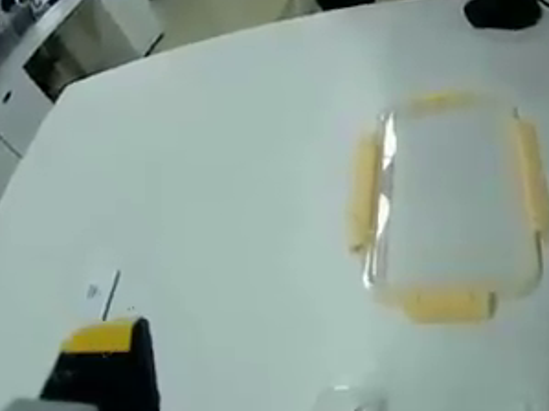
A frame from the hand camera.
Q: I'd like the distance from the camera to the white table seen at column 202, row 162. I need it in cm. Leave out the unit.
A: 48.0
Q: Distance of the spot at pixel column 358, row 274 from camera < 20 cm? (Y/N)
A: N
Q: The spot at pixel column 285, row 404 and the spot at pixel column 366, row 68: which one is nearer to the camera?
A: spot at pixel column 285, row 404
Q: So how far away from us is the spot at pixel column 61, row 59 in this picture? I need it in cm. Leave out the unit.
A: 294.1
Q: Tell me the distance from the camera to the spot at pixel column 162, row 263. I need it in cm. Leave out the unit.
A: 42.2
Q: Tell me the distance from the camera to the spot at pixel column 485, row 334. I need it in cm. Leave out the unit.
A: 23.7
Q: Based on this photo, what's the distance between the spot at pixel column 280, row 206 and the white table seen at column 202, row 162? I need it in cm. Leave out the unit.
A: 14.4
